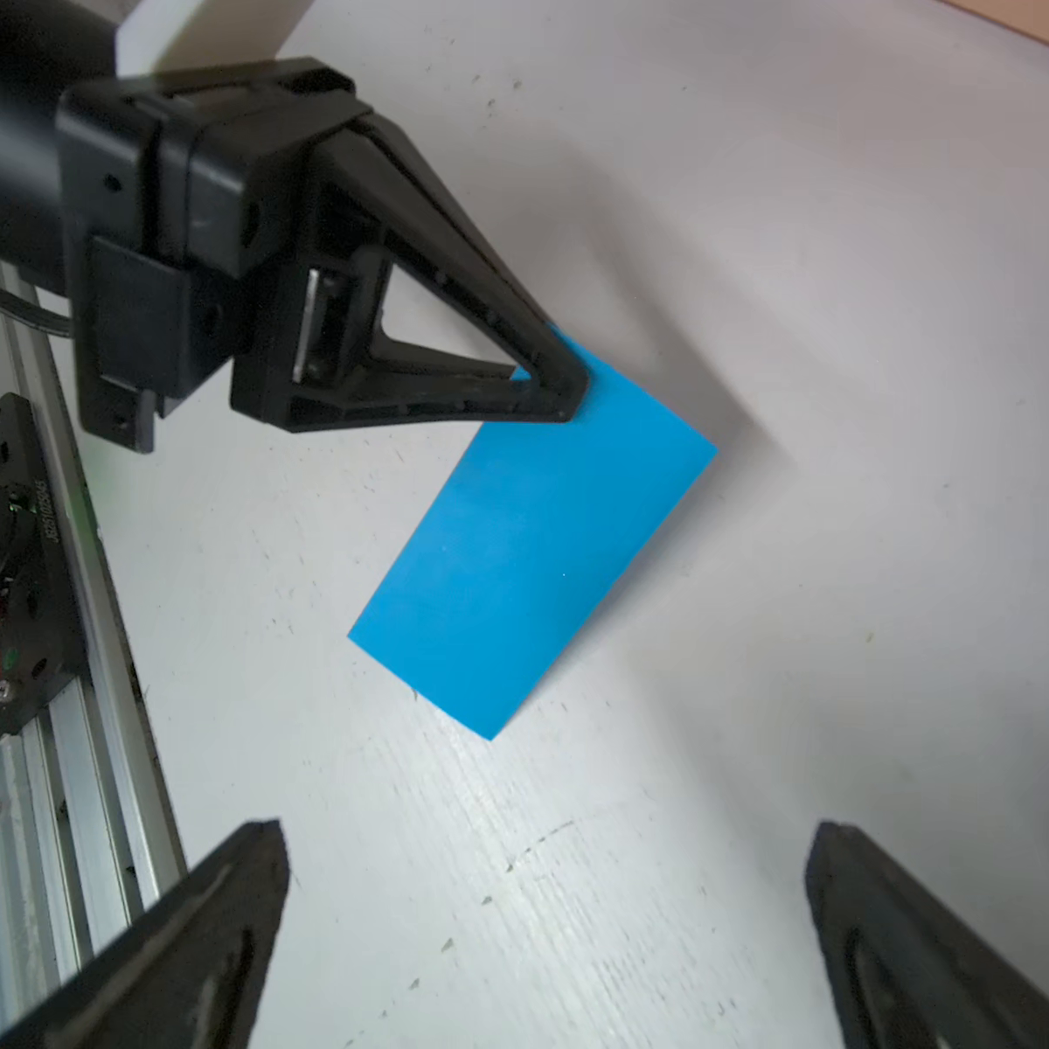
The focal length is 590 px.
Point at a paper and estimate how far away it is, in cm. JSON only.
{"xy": [527, 552], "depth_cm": 18.1}
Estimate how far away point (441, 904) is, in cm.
19.2
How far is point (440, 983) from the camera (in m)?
0.18
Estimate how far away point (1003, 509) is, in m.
0.17
